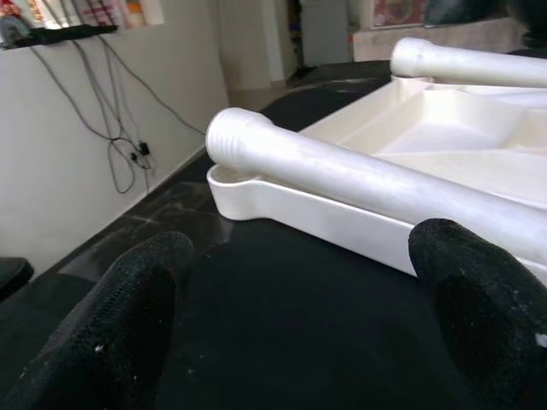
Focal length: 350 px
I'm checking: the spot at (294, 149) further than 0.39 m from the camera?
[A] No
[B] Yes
[A]
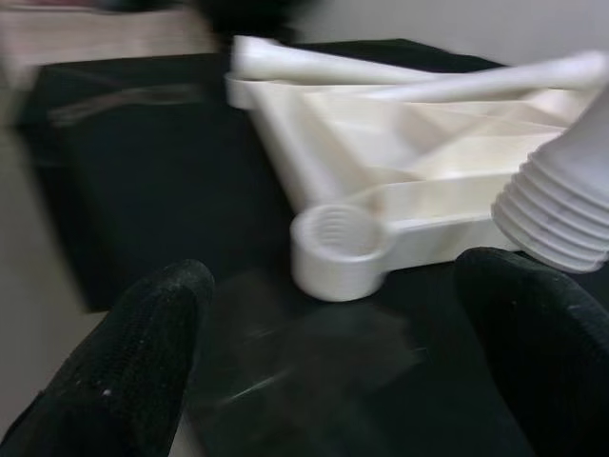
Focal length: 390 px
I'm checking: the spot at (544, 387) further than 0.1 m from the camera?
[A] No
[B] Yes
[A]
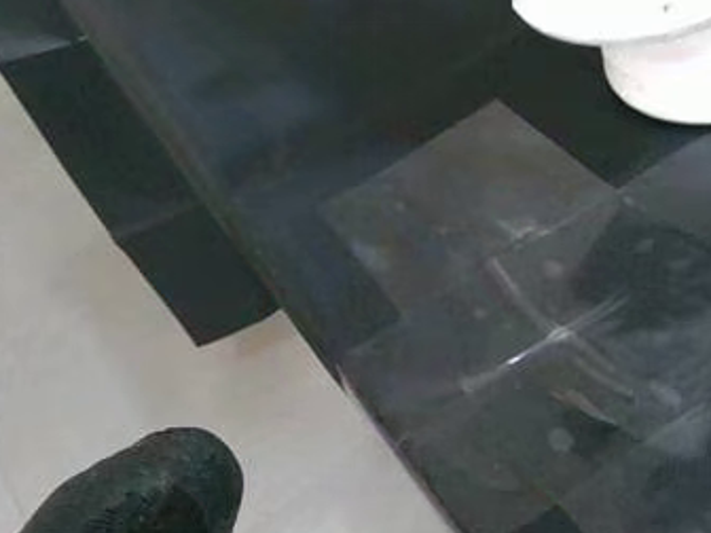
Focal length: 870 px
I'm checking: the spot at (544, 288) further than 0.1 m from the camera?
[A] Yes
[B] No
[A]
